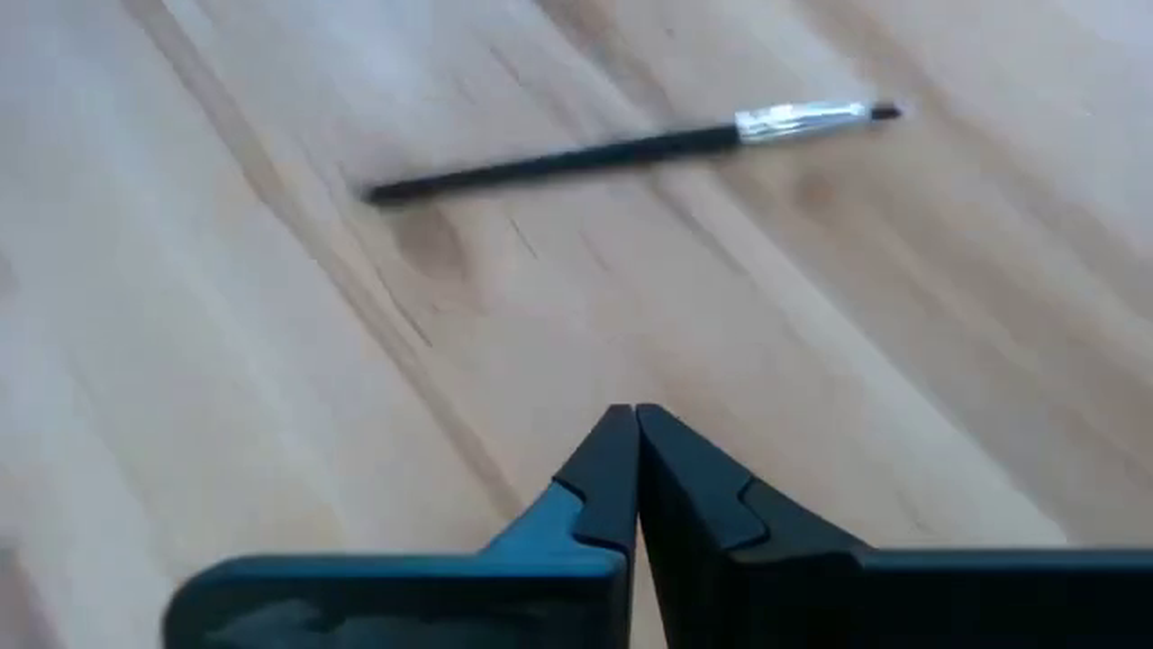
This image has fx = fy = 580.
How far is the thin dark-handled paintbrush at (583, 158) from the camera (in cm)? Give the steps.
True size ~ 14.4 cm
Endpoints: (362, 198), (892, 104)
Apparent size = sqrt((892 - 362)**2 + (198 - 104)**2) = 538 px
Depth = focal length * true size / apparent size = 580 * 14.4 / 538 = 15.5 cm
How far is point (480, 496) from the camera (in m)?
0.15
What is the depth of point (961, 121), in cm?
13.8
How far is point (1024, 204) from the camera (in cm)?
13.2
